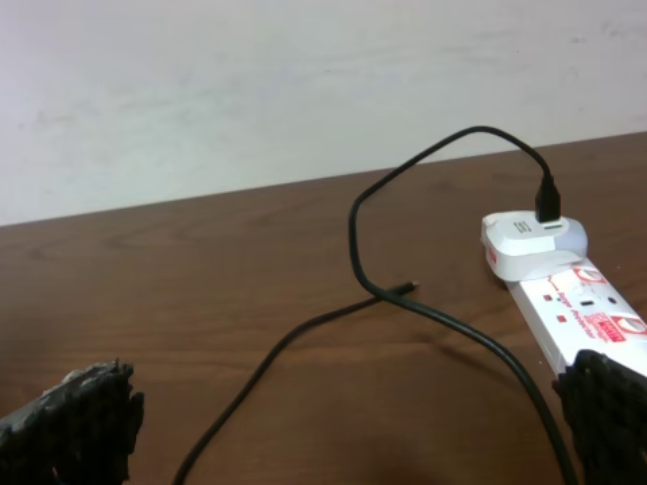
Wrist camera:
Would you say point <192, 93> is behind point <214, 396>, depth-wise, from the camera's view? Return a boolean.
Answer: True
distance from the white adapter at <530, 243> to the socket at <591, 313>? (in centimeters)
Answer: The actual distance between the white adapter at <530, 243> and the socket at <591, 313> is close to 6.2 centimeters.
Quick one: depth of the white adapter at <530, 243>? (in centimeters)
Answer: The white adapter at <530, 243> appears at a camera distance of 31.3 centimeters.
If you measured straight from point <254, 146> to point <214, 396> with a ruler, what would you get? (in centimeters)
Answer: Point <214, 396> lies at a distance from point <254, 146> of about 37.2 centimeters.
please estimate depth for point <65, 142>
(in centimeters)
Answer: Point <65, 142> sits 60.8 centimeters from the camera.
